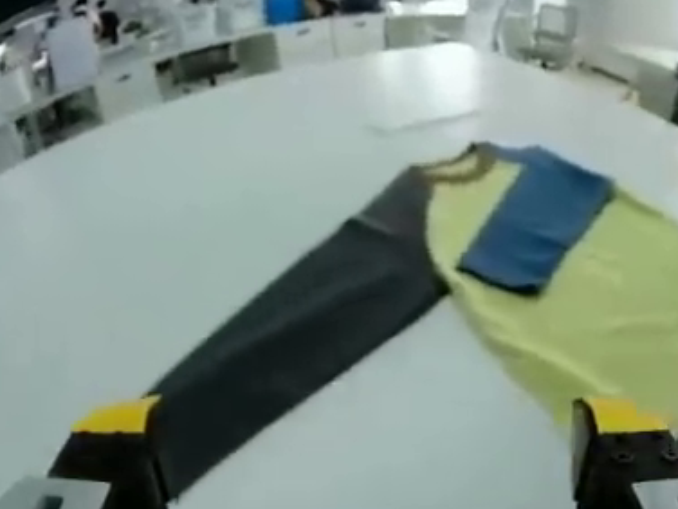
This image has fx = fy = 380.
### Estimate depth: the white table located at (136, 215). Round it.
19 inches

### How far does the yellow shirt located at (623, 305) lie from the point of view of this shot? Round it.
11 inches

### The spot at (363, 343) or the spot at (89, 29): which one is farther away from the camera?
The spot at (89, 29)

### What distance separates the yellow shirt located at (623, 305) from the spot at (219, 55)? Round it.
141 inches

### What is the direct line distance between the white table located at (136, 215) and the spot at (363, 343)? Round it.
15 inches

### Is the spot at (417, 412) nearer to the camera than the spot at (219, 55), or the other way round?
The spot at (417, 412)

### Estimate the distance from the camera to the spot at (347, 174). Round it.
20 inches

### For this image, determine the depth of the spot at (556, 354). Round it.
10 inches

